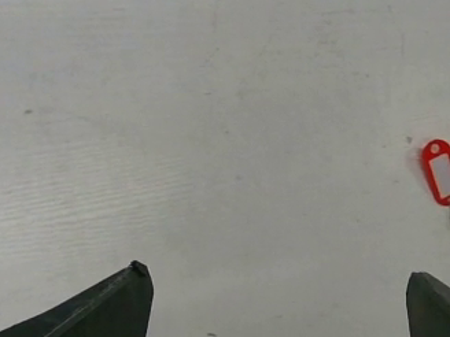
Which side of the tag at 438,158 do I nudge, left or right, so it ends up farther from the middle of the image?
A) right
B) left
B
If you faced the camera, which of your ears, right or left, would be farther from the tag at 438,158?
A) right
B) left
A
